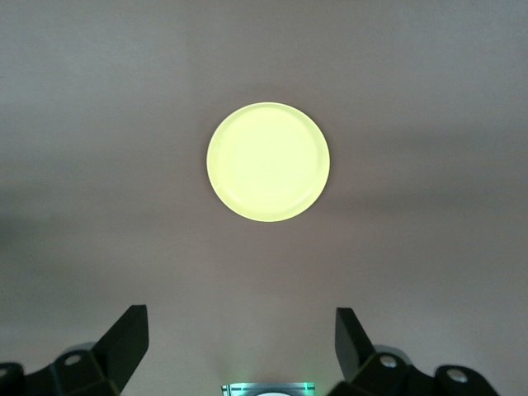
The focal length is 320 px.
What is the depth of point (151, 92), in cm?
47.0
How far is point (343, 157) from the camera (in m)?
0.49
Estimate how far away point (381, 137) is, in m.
0.48
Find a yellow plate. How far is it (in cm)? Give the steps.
Position in the image: (268, 157)
Edges: (207, 162), (329, 162)
Size in pixels = 329 - 207 = 122 px
Real size ≈ 18.6 cm
Depth = focal length · real size / size in pixels = 320 · 18.6 / 122 = 48.8 cm
